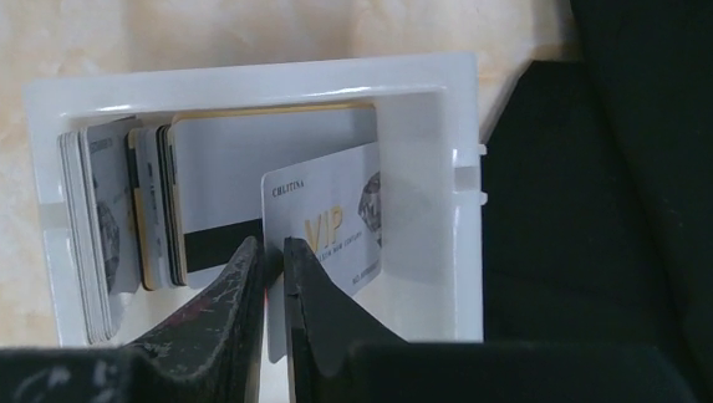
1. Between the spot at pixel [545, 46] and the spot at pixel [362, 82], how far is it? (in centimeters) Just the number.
11.9
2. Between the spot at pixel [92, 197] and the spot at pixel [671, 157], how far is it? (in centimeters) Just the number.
20.0
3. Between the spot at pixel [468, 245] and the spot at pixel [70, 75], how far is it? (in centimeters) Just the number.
15.9
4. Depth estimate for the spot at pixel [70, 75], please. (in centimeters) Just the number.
19.4
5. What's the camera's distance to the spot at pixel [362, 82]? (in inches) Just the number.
6.2
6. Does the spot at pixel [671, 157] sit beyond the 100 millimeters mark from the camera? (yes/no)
yes
